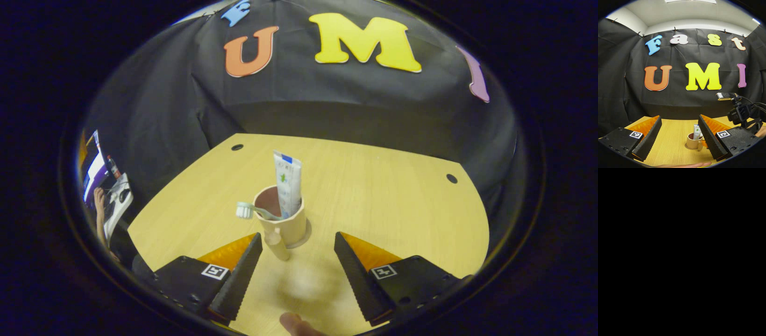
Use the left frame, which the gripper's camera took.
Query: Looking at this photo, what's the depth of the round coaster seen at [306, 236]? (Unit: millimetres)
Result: 228 millimetres
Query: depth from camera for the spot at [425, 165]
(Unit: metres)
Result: 0.355 metres
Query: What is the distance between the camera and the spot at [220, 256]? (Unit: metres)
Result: 0.084 metres
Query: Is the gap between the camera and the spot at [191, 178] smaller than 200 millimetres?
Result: no
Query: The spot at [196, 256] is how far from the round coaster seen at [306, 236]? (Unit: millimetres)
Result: 213 millimetres
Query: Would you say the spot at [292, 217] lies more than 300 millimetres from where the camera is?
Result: no
